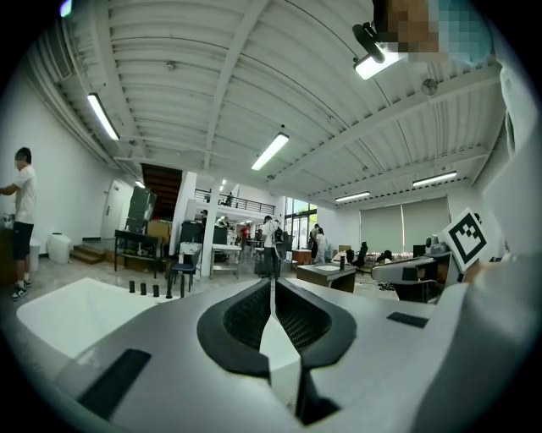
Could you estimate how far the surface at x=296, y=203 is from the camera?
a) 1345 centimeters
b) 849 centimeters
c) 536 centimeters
c) 536 centimeters
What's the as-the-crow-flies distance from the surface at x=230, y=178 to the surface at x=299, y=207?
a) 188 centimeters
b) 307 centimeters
b) 307 centimeters
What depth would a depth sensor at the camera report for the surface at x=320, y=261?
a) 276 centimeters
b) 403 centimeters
b) 403 centimeters
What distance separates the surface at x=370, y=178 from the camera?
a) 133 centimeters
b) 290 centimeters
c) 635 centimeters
b) 290 centimeters
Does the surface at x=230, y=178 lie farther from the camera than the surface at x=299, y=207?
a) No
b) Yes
a) No
